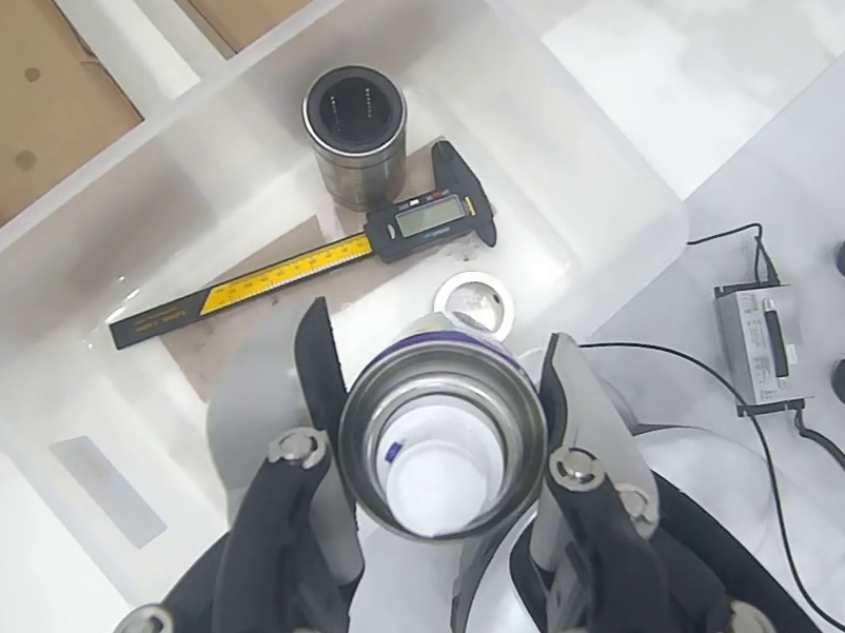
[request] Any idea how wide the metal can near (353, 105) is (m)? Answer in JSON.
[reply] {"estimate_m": 0.05}
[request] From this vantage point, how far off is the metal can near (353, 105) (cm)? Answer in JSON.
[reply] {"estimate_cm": 26}
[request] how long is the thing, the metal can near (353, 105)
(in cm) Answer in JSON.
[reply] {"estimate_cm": 8}
